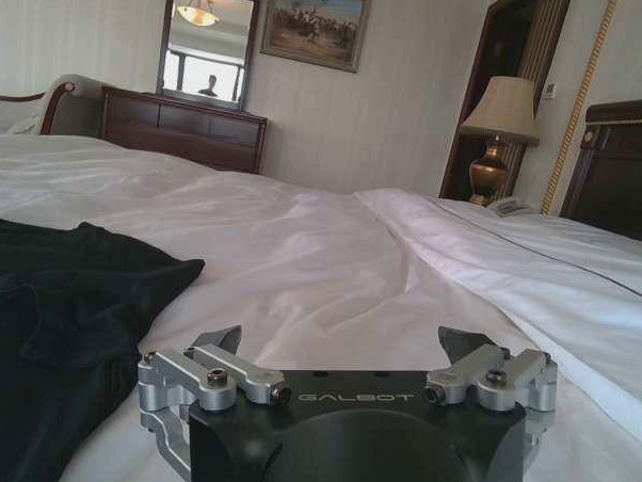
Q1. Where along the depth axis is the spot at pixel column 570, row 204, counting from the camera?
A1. Approx. 187.5 centimeters.

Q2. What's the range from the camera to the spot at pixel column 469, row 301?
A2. Approx. 60.4 centimeters.

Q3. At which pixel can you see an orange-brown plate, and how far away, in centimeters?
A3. Not visible.

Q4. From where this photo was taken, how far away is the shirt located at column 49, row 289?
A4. Approx. 34.3 centimeters.

